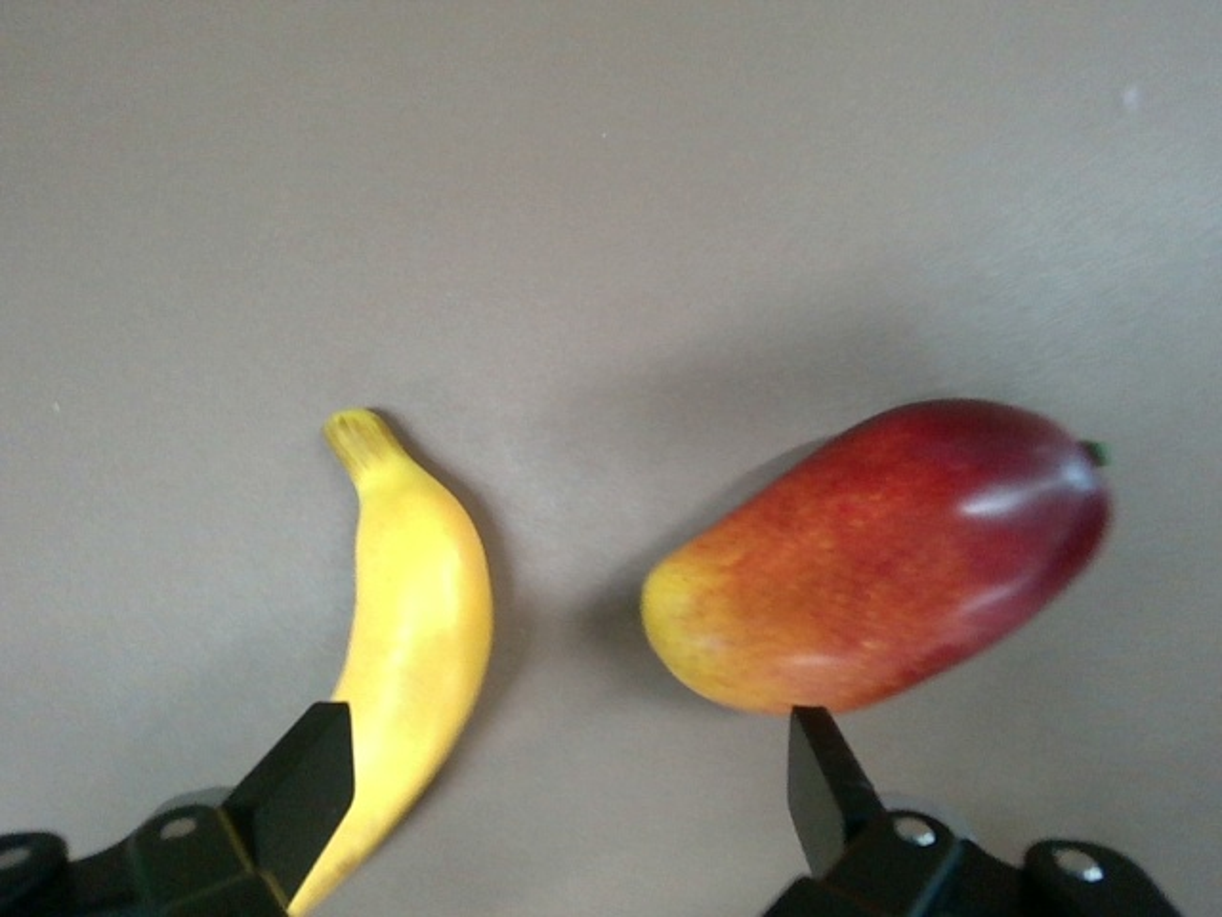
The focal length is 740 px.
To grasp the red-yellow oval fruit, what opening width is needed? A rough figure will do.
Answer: 2 inches
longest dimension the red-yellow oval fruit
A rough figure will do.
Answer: 5 inches
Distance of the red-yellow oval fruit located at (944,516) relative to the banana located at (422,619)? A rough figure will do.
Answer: 5 inches
